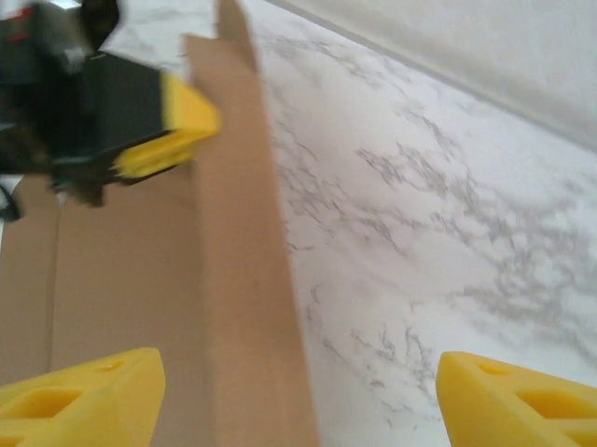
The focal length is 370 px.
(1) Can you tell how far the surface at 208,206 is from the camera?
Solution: about 20.4 centimetres
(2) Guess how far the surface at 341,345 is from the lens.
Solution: about 35.5 centimetres
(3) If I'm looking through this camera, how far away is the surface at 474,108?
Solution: about 48.6 centimetres
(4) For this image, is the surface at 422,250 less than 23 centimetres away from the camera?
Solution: no
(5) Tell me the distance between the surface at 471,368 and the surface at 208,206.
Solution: about 15.9 centimetres
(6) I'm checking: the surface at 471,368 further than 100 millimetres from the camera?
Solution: no
